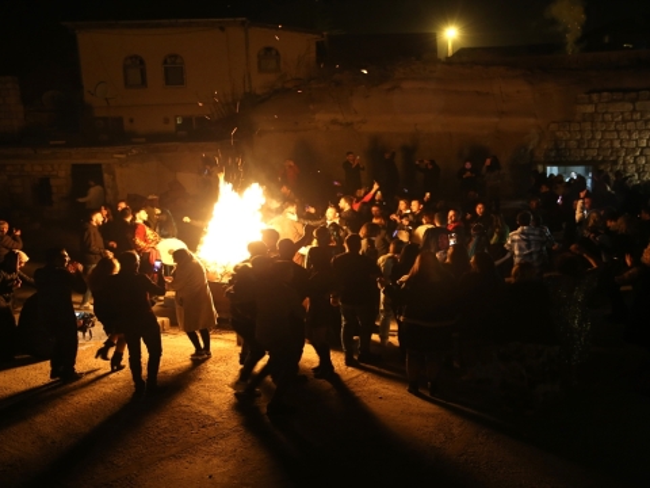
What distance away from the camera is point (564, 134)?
19312 millimetres

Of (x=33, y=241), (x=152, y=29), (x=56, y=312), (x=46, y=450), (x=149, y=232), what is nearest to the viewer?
(x=46, y=450)

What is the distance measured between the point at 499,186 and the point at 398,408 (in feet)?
41.2

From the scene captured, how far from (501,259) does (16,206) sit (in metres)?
16.4

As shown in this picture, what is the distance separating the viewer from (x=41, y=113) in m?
29.5

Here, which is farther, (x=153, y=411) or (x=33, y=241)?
(x=33, y=241)

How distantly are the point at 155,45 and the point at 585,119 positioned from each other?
1663cm

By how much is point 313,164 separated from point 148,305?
1376 cm

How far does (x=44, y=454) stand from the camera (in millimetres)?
6360

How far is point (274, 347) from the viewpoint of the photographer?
683 centimetres

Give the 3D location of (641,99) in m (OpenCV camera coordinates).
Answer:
(8.68, -3.96, 18.51)

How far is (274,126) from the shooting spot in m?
20.8

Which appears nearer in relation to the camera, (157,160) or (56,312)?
(56,312)

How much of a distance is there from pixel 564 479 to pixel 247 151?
1716 cm

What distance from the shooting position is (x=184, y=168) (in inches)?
835

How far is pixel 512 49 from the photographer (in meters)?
37.1

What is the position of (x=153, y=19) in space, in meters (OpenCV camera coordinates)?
(-6.59, -8.64, 26.65)

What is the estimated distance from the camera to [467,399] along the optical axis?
7.13 metres

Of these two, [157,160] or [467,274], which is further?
[157,160]

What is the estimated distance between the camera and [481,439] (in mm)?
6221

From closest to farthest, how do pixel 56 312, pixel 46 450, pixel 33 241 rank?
pixel 46 450, pixel 56 312, pixel 33 241

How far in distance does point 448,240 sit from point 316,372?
286 cm

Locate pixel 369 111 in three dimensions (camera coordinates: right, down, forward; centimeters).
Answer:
(131, -392, 2031)
